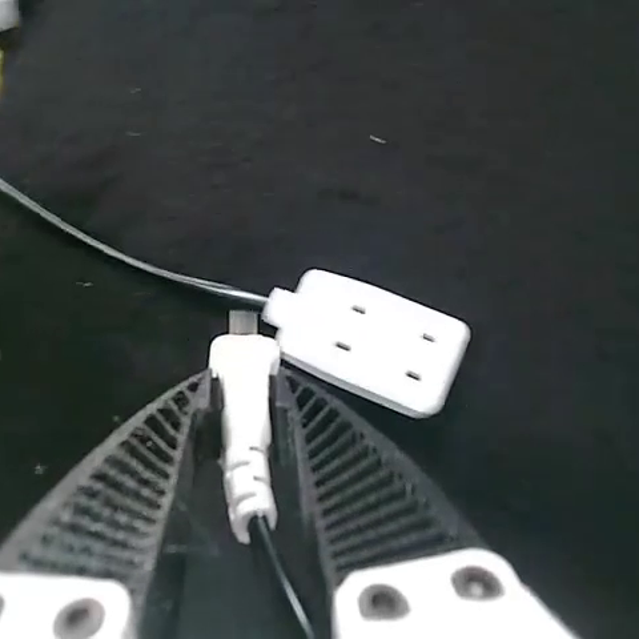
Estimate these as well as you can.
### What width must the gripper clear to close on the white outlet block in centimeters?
3.1

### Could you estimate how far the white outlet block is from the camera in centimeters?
17.1

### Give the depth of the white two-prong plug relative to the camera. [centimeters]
12.1

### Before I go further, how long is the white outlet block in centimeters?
5.8

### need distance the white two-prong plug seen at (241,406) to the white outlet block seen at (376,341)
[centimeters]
6.1

